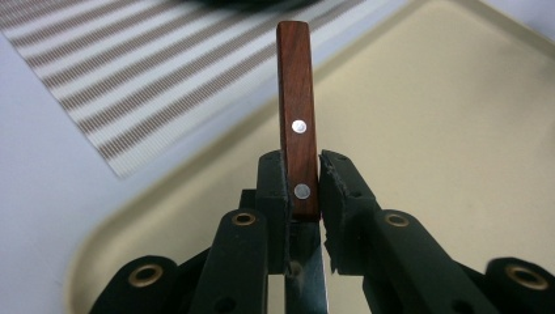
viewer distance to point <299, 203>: 8.9 cm.
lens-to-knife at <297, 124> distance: 9.6 cm.
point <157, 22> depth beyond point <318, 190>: 12.8 cm.
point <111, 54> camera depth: 20.1 cm.
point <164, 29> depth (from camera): 21.8 cm.
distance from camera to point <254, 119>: 17.6 cm.
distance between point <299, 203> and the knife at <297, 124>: 2.6 cm.
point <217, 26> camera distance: 22.5 cm.
